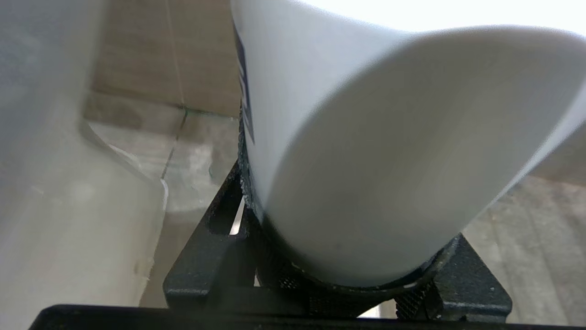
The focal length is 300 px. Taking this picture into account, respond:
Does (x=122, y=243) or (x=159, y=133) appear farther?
(x=159, y=133)

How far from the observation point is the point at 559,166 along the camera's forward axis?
21.92 inches

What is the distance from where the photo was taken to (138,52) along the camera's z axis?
45.2 centimetres

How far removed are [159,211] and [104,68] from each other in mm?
258

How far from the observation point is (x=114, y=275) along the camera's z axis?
12.41 inches

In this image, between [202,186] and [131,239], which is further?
[202,186]

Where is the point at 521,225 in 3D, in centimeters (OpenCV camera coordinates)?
(40.7, 11.0, 52.1)

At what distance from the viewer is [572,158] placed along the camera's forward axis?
53.8 cm

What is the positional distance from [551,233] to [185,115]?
695 millimetres

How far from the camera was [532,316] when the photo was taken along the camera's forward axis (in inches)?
17.15

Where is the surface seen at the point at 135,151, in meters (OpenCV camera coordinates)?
(-0.258, -0.021, 0.476)

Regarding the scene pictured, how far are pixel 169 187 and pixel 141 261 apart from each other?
4.84 inches

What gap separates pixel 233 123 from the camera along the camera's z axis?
1.803ft

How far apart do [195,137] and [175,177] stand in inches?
3.34

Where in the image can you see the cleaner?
[366, 138]

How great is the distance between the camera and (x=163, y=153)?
48.7 centimetres

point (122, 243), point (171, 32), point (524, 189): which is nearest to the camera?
point (122, 243)

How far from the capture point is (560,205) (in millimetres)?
560
